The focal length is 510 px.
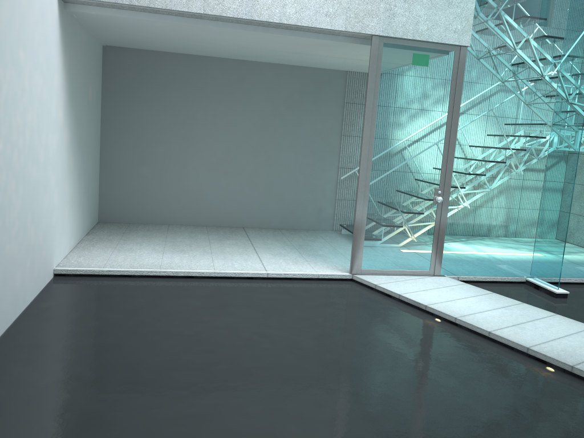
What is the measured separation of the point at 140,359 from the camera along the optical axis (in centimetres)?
269

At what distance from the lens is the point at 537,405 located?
2.52m

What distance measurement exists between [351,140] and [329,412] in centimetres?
442

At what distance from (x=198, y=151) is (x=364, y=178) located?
2412 mm

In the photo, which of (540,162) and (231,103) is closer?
(540,162)

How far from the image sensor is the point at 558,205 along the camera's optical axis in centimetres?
452

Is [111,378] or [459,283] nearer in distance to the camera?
[111,378]

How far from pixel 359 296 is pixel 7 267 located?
249 cm

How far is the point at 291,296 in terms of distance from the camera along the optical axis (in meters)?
3.90

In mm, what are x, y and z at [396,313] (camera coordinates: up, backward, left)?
(-822, -3713, -765)

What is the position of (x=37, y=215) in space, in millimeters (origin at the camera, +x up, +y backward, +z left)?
(-94, -3437, 1732)

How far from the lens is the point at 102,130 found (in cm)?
575

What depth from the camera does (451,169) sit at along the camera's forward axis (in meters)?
4.50

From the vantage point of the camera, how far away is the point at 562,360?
2.95 m

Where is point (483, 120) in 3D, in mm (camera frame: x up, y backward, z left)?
(725, -4501, -1704)

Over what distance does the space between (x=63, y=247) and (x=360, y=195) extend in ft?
8.37

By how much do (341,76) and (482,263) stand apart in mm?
2839

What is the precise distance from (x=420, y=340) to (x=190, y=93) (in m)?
3.95

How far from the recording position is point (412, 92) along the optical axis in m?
4.34

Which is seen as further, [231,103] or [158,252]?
[231,103]

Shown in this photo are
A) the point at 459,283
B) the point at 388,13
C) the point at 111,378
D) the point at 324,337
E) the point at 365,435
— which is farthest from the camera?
the point at 459,283

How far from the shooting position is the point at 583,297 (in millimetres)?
4496

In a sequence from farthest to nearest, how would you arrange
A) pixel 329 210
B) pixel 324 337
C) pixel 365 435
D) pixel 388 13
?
pixel 329 210
pixel 388 13
pixel 324 337
pixel 365 435
